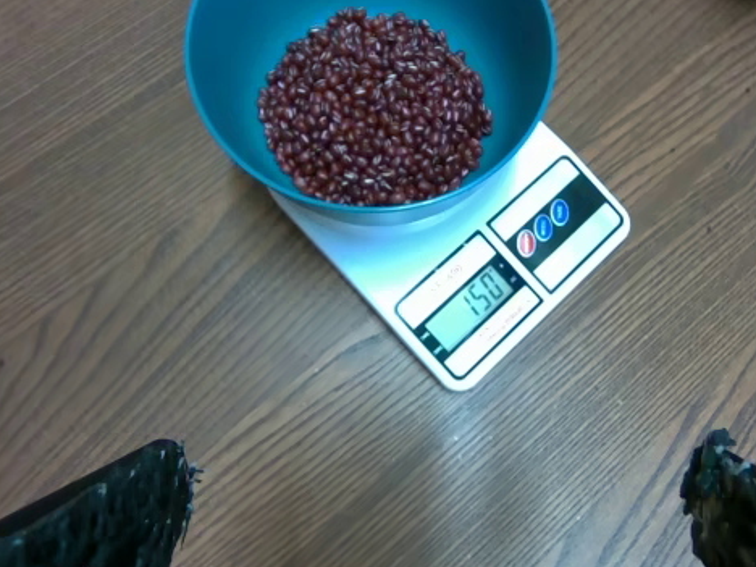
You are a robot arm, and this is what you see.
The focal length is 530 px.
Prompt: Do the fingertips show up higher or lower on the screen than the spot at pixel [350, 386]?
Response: The fingertips are lower in the photo.

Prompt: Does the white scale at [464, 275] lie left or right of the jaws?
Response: I'd say right.

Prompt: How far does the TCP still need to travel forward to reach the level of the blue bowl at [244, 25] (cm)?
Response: 22.6cm ahead.

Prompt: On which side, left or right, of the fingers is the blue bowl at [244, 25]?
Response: My answer: left.

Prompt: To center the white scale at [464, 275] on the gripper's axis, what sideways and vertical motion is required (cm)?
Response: It's 1.0cm right and 5.3cm down.

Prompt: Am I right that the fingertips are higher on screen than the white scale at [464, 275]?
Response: No.

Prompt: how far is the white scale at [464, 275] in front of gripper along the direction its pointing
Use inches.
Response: Close to 7.8in.

